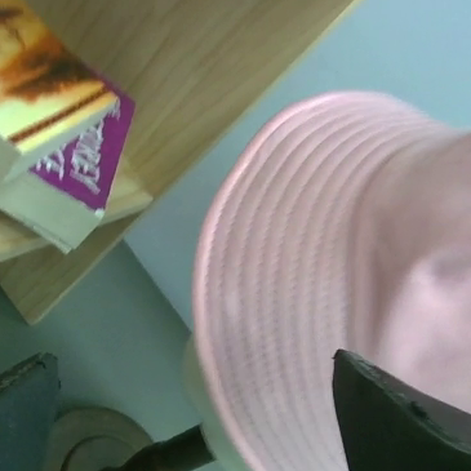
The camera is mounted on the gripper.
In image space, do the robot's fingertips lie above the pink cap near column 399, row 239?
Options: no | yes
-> no
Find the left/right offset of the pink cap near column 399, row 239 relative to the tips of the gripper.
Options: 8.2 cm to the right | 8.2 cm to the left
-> 8.2 cm to the right
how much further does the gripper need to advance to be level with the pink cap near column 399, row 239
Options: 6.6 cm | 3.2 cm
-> 6.6 cm
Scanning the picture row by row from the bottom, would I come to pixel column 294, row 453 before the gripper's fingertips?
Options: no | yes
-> yes
